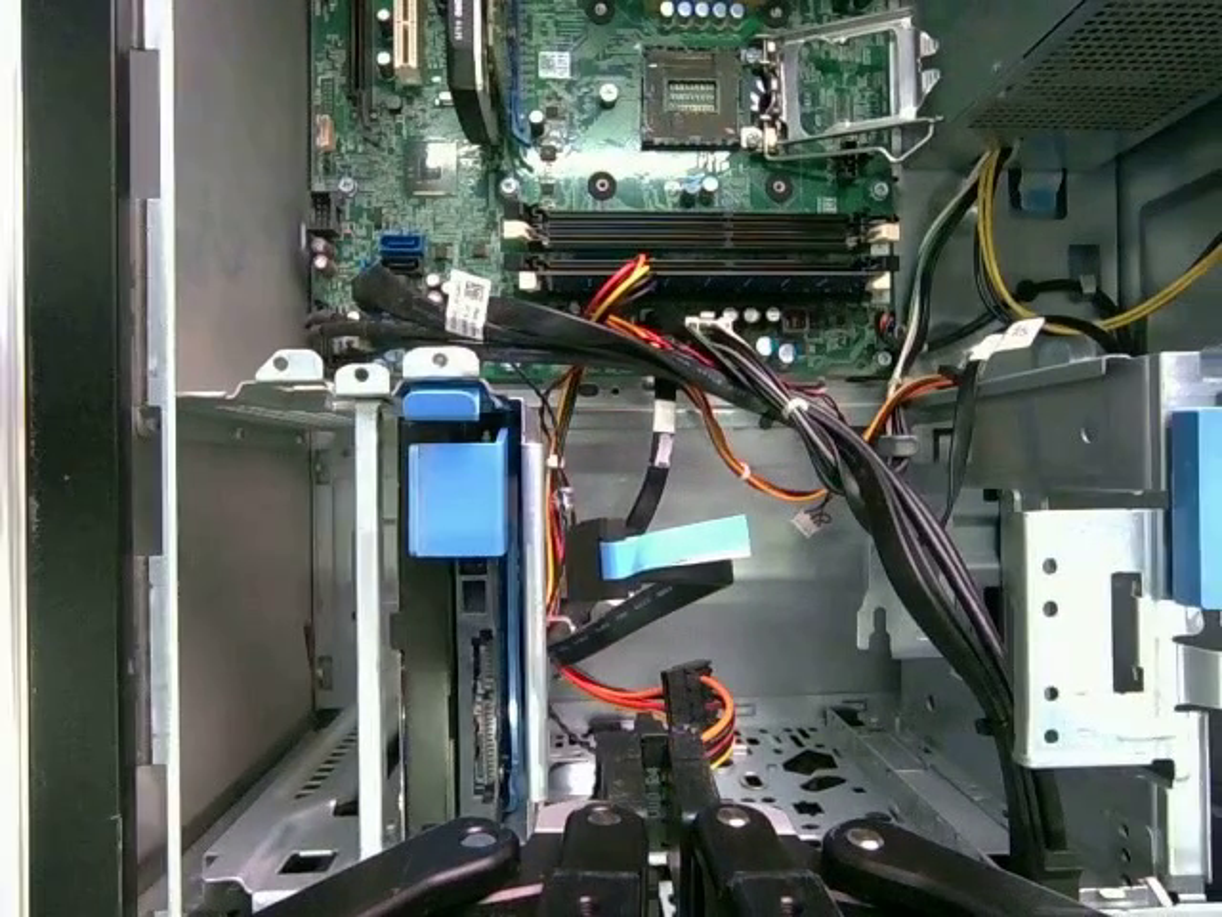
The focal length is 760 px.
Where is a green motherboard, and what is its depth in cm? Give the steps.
Location: (617, 151)
Opposite edges: (312, 188), (892, 188)
Size in pixels = 892 - 312 = 580 px
Actual size ≈ 24.2 cm
Depth = focal length × actual size / size in pixels = 760 × 24.2 / 580 = 31.7 cm
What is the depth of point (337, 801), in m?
0.214
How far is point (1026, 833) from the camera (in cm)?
19.4
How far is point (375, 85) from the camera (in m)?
0.308
